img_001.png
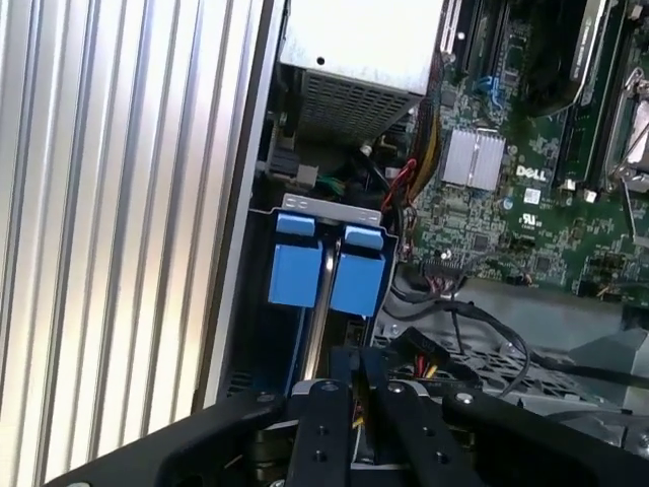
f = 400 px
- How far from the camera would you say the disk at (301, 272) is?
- About 179 millimetres.
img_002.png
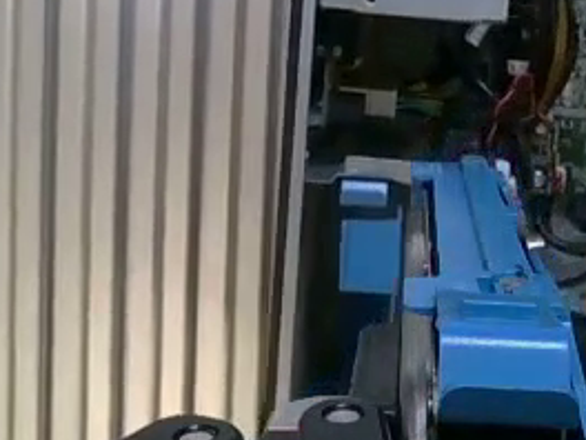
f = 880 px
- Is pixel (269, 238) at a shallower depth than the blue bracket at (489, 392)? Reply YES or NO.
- NO.
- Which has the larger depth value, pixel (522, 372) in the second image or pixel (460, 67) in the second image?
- Pixel (460, 67) in the second image.
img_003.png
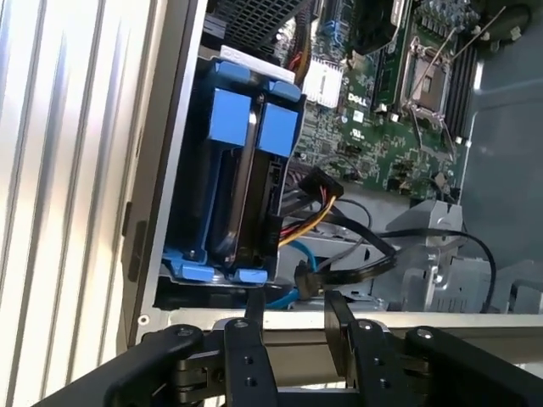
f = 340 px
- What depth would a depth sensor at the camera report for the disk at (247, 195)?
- About 188 millimetres.
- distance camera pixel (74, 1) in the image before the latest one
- About 474 millimetres.
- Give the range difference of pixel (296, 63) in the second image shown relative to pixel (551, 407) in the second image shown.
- About 178 millimetres.
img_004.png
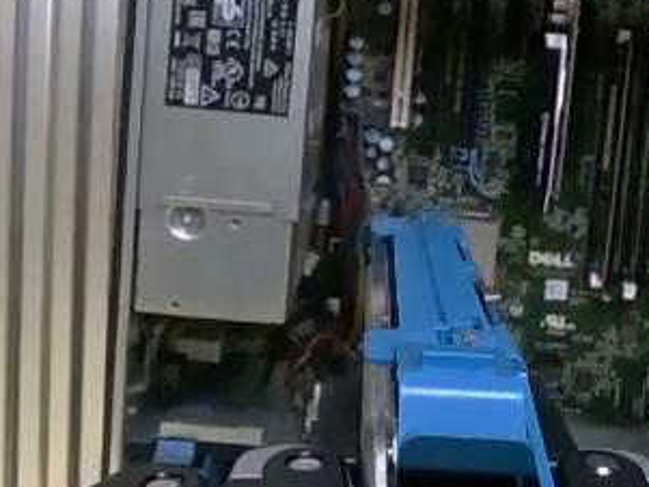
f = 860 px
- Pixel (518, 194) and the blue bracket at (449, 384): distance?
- About 381 millimetres.
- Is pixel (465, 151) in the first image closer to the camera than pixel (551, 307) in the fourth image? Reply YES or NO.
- YES.
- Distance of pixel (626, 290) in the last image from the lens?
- About 480 millimetres.
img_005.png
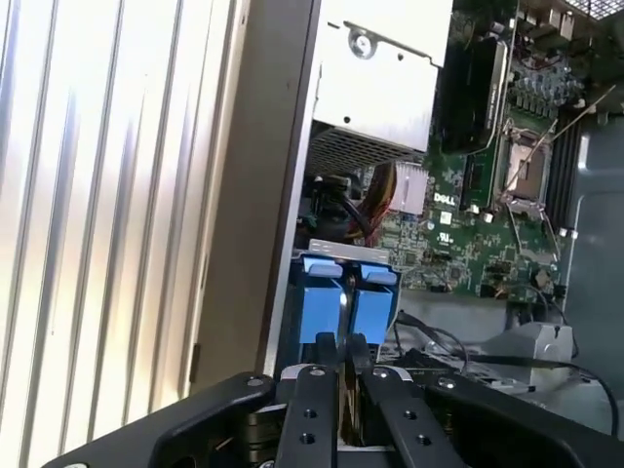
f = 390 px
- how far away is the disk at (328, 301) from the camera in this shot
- About 183 millimetres.
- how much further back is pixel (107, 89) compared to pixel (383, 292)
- About 92 millimetres.
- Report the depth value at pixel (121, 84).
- About 290 millimetres.
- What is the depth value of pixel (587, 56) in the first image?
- About 251 millimetres.
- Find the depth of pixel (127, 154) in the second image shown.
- About 490 millimetres.
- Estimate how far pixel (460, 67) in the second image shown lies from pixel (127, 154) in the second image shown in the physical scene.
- About 188 millimetres.
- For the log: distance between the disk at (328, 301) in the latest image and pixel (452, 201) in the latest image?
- About 250 millimetres.
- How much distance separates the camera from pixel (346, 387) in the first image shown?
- About 116 millimetres.
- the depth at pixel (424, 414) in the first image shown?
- About 98 millimetres.
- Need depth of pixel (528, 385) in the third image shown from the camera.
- About 81 millimetres.
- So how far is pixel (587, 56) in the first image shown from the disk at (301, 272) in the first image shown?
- About 232 millimetres.
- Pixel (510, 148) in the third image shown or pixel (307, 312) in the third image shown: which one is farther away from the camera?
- Pixel (510, 148) in the third image shown.
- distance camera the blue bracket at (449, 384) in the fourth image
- About 122 millimetres.
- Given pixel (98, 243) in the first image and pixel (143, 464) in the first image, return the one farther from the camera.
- Pixel (98, 243) in the first image.
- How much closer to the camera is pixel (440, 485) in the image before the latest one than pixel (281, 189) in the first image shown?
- 82 millimetres.
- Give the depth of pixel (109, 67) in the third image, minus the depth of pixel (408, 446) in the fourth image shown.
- 177 millimetres.
